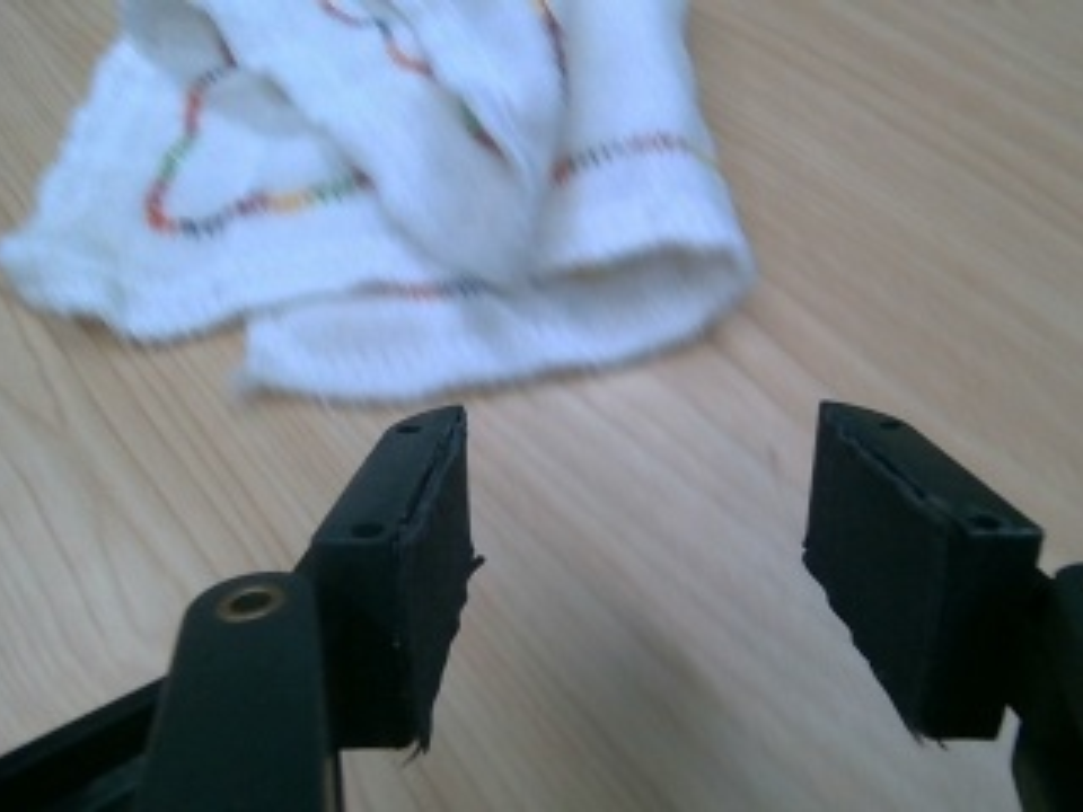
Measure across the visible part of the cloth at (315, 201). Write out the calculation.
Real size ≈ 16.5 cm
Endpoints: (35, 201), (729, 201)
Apparent size = 729 − 35 = 694 px
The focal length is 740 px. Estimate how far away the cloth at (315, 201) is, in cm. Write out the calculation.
Distance = focal length × real size ÷ apparent size = 740 × 16.5 ÷ 694 = 17.6 cm
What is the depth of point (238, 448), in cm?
14.8
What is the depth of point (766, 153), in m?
0.203
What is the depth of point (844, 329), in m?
0.173
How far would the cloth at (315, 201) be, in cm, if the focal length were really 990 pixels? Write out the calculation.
Distance = focal length × real size ÷ apparent size = 990 × 16.5 ÷ 694 = 23.5 cm
